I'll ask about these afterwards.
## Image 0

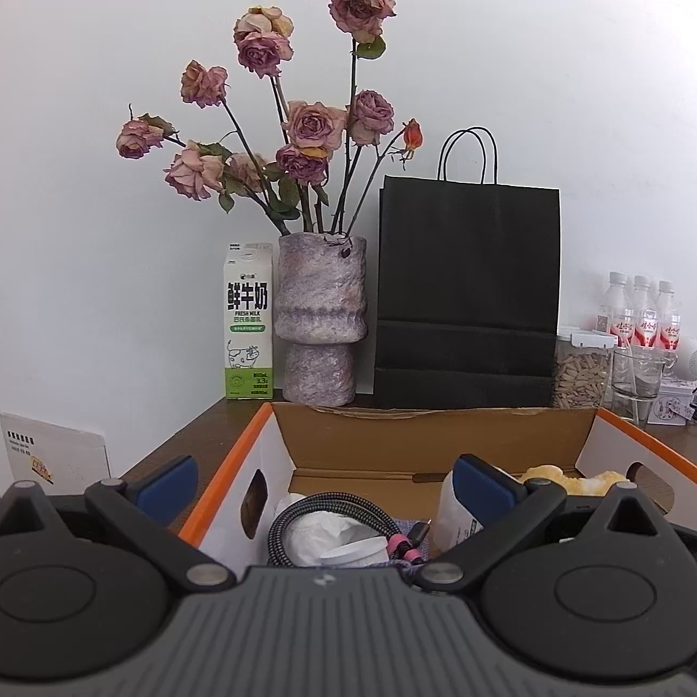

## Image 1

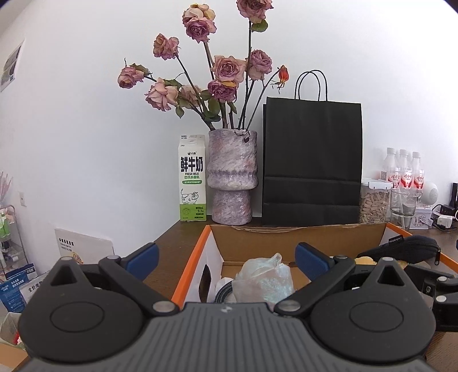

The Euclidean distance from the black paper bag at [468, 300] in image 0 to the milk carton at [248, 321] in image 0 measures 0.31 metres.
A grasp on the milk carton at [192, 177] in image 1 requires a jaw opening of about 0.07 metres.
